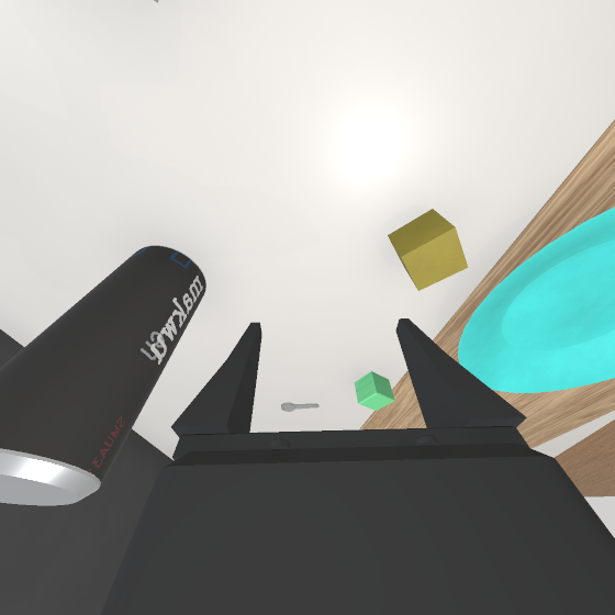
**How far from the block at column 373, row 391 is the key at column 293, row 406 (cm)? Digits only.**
11.4

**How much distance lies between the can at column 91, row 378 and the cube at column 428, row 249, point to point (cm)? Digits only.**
17.1

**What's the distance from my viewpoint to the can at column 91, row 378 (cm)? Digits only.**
9.3

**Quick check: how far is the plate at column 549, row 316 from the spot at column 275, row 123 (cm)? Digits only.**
26.0

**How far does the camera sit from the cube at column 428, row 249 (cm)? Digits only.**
13.7

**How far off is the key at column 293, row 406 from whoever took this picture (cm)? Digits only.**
30.8

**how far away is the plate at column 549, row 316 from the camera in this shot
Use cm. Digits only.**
20.5

